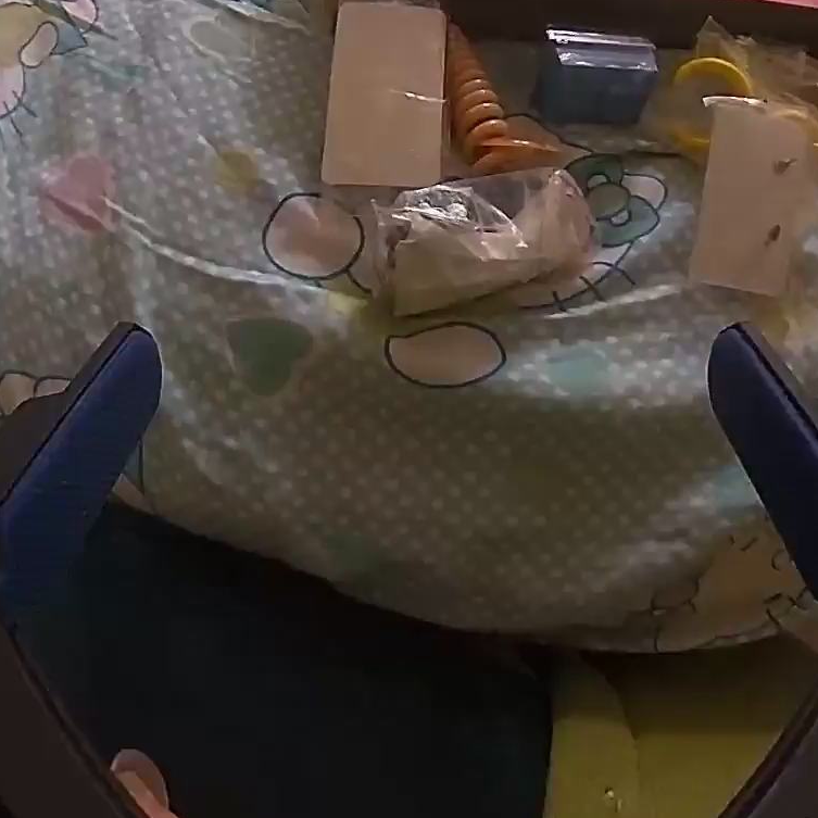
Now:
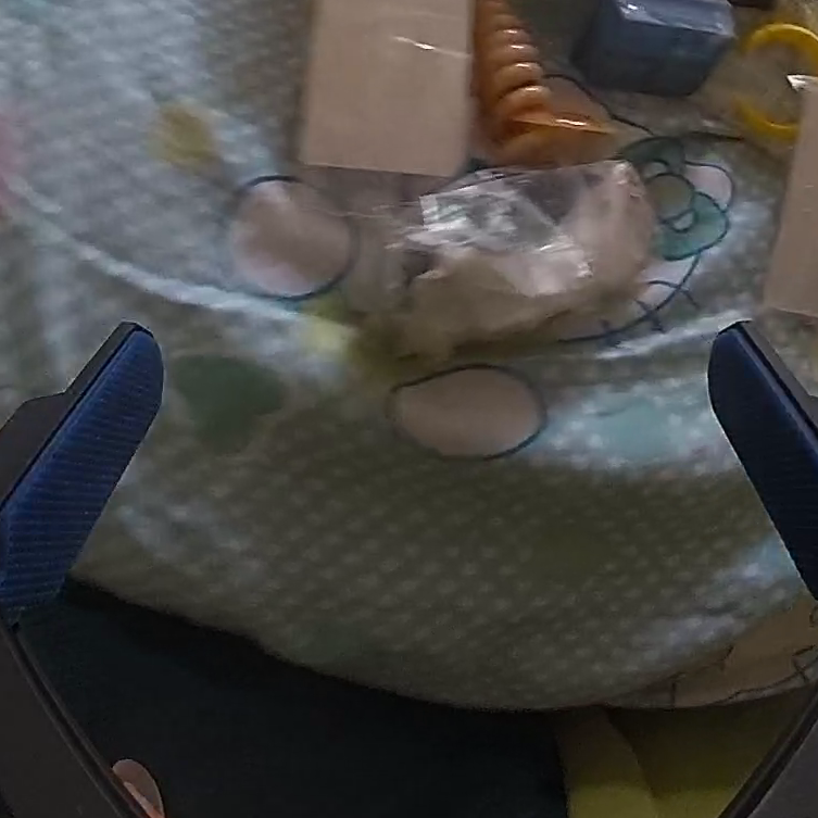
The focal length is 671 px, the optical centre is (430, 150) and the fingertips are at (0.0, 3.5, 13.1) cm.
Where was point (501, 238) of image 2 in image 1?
[459, 219]
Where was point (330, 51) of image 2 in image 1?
[341, 102]
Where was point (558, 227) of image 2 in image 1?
[507, 217]
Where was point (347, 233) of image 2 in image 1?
[356, 231]
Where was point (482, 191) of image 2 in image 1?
[446, 189]
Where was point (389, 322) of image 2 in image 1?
[385, 288]
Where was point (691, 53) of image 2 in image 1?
[624, 89]
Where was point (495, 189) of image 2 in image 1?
[457, 188]
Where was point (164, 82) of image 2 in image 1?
[219, 130]
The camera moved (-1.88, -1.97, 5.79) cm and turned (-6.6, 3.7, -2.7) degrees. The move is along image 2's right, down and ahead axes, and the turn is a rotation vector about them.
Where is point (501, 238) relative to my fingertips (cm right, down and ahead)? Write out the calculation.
Same point in image 1: (459, 219)
Lens distortion: small
Corrected for the turn = (459, 219) rotated by (6.6, -3.7, 2.7) degrees = (414, 142)
Disparity in y = 142 − 238 = -96 px
Pixels from centre = 142 − 150 = -8 px
Depth = (focal length × move down − pixels from centre × move ahead) ÷ disparity = (671 × (-1.97) − (-8) × 5.79) ÷ (-96) = (-1321.87 − (-46.32)) ÷ (-96) = -1275.55 ÷ (-96) = 13.3 cm
Right of the camera = (x − centre x) × depth ÷ focal length = (501 − 430) × 13.3 ÷ 671 = 1.4 cm
Down from the camera = (y − centre y) × depth ÷ focal length = (238 − 150) × 13.3 ÷ 671 = 1.7 cm
From the fingertips = (right, down, depth) − fingertips = (1.4, 1.7, 13.3) − (0.0, 3.5, 13.1) = (1.4, -1.8, 0.2) cm
If I closed now, would that point be between the fingertips? maybe
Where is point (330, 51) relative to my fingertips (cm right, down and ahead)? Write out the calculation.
Same point in image 1: (341, 102)
Lens distortion: small
Corrected for the turn = (341, 102) rotated by (6.6, -3.7, 2.7) degrees = (299, 17)
Disparity in y = 17 − 51 = -34 px
Pixels from centre = 17 − 150 = -133 px
Depth = (focal length × move down − pixels from centre × move ahead) ÷ disparity = (671 × (-1.97) − (-133) × 5.79) ÷ (-34) = (-1321.87 − (-770.07)) ÷ (-34) = -551.8 ÷ (-34) = 16.2 cm
Right of the camera = (x − centre x) × depth ÷ focal length = (330 − 430) × 16.2 ÷ 671 = -2.4 cm
Down from the camera = (y − centre y) × depth ÷ focal length = (51 − 150) × 16.2 ÷ 671 = -2.4 cm
From the fingertips = (right, down, depth) − fingertips = (-2.4, -2.4, 16.2) − (0.0, 3.5, 13.1) = (-2.4, -5.9, 3.1) cm
If I closed now, would that point be between the fingertips? no
